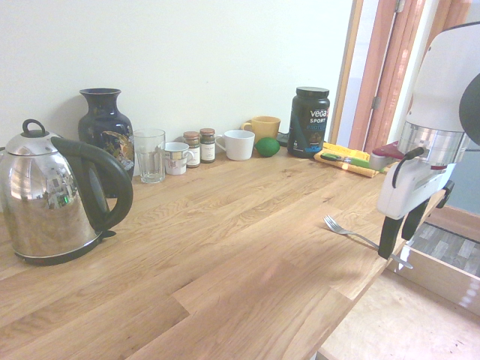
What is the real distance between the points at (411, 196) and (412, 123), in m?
0.107
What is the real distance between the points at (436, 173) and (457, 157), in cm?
6.0
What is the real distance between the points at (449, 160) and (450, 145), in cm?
2.3
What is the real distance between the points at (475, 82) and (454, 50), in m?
0.085
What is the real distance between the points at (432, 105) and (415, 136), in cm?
4.7
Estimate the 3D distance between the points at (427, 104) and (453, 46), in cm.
7.4
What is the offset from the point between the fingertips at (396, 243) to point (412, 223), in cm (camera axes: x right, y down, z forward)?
3.4, -3.5, 1.0
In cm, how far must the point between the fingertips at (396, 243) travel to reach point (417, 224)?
5.2
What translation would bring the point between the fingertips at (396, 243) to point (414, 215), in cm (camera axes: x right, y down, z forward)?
3.4, -4.9, 0.3
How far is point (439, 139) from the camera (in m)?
0.402
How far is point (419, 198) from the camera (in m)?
0.449
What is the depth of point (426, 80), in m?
0.399
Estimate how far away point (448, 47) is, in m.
0.371
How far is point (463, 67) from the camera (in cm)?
36.4
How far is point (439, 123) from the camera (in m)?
0.397
